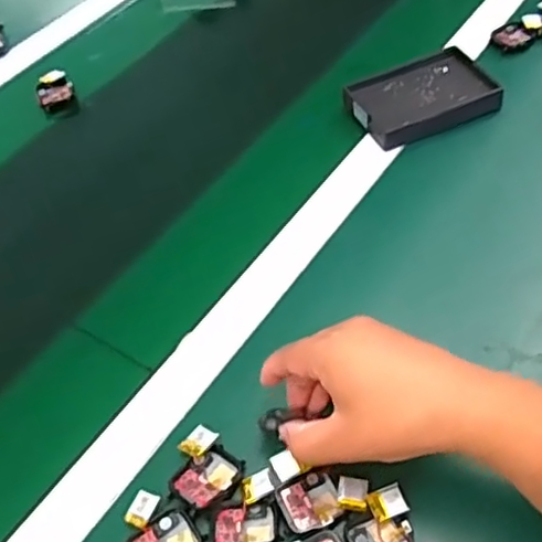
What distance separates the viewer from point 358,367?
39.5 cm

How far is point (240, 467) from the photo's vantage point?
457 millimetres

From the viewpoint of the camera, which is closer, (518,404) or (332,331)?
(518,404)

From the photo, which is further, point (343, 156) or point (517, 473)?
point (343, 156)

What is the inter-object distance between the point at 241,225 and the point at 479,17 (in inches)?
15.12

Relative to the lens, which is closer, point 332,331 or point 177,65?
point 332,331

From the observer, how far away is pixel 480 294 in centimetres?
55.7

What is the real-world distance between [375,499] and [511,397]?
0.384ft

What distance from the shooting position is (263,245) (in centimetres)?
61.2

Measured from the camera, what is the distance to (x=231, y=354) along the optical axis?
528 mm

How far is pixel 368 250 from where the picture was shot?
0.583 metres

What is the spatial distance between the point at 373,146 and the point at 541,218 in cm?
17.2

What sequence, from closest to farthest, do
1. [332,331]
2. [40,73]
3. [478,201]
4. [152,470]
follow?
[332,331], [152,470], [478,201], [40,73]

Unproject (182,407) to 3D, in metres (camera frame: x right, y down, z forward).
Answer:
(-0.064, 0.100, 0.502)

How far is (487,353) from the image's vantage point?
1.659 feet

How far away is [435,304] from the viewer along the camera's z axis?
557mm

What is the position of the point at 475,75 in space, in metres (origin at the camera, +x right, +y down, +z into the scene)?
(0.209, -0.199, 0.685)

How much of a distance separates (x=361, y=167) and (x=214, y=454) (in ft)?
1.003

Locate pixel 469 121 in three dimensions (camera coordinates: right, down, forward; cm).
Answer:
(20.1, -15.0, 67.5)

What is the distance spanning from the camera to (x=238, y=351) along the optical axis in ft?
1.712

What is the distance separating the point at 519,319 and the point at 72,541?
0.368 meters

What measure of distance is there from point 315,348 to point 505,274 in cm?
23.3

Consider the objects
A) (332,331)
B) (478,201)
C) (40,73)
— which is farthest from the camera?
(40,73)
